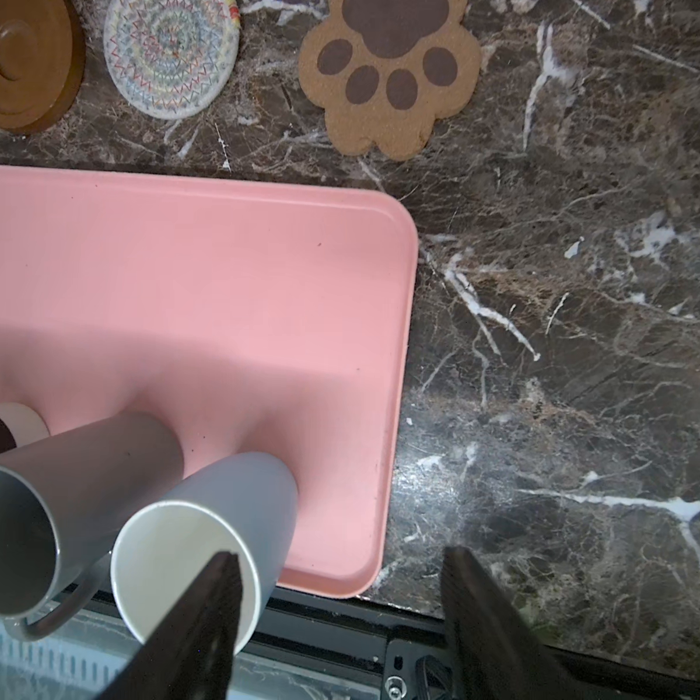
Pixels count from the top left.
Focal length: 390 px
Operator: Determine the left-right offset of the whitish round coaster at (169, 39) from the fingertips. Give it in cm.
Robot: left by 12.5
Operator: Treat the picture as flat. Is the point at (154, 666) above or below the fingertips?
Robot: below
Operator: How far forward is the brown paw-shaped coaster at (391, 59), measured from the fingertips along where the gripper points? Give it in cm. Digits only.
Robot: 24.4
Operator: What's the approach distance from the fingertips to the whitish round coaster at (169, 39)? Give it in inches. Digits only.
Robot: 10.9
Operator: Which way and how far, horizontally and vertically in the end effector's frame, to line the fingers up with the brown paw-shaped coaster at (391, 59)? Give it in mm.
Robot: right by 30 / up by 130
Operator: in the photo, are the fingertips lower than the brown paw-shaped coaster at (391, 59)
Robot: yes
